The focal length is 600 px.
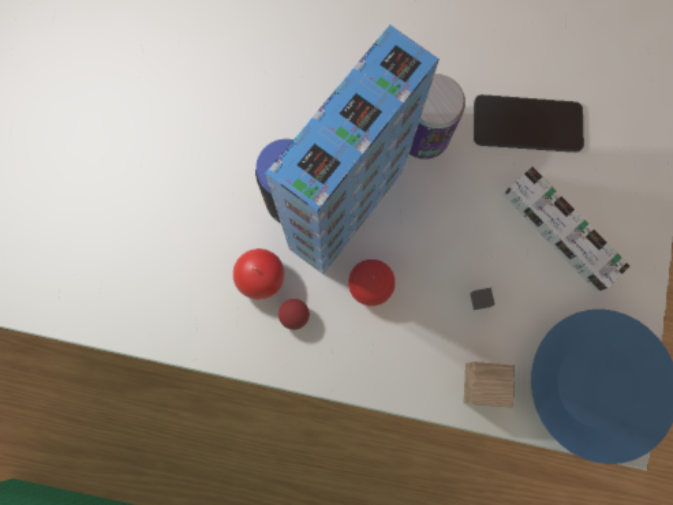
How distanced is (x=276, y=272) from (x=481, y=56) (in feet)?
1.45

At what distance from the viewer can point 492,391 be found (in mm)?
717

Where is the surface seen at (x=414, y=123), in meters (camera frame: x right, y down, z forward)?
(0.086, -0.142, 0.656)

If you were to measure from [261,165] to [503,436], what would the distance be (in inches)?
17.81

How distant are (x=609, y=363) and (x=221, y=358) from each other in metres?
0.51

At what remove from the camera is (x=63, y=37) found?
2.862 feet

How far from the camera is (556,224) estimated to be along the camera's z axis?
780 mm

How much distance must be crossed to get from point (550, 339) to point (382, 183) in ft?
0.97

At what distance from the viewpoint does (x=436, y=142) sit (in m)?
0.78

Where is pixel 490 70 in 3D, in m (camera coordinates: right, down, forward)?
(0.226, -0.266, 0.867)

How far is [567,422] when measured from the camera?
749 millimetres

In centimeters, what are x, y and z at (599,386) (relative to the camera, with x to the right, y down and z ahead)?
(34.6, 17.6, 76.4)

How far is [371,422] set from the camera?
1.45 metres

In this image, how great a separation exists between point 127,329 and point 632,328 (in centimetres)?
65.6

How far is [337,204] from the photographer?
572mm

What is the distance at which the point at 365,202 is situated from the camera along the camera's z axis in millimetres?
715

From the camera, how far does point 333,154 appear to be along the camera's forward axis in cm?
52.6
